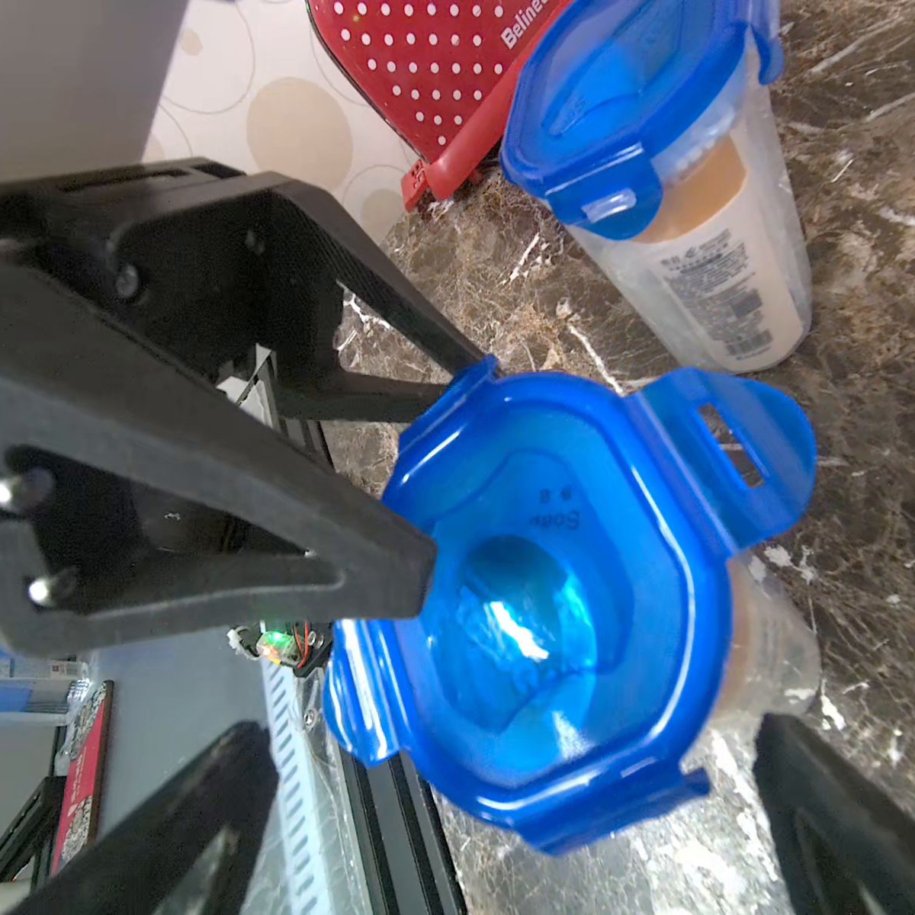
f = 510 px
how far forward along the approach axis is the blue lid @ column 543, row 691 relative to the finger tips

I'd say 0.009 metres.

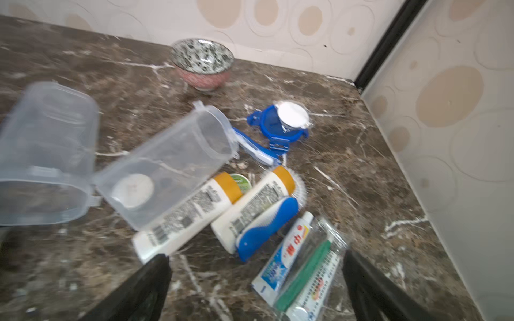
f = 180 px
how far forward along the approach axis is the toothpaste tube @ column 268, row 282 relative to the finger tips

I'd say 0.057 metres.

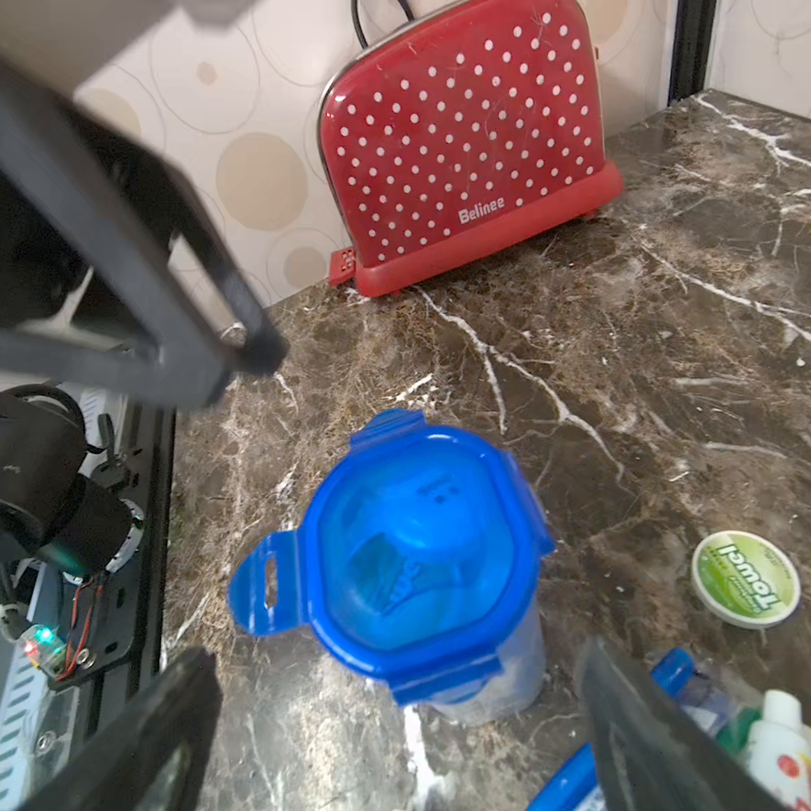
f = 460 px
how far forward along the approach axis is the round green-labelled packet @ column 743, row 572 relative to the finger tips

I'd say 0.117 metres.

